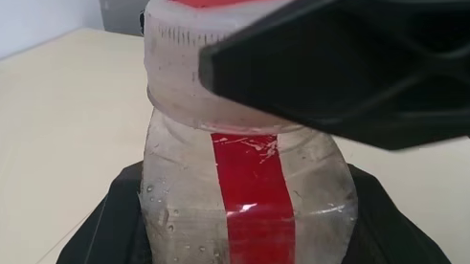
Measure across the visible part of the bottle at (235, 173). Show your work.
True size: about 3.8 cm
Opposite edges: (143, 173), (348, 173)
Size in pixels = 348 - 143 = 205 px
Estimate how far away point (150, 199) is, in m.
0.066
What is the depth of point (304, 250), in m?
0.064
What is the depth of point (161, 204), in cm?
6.5
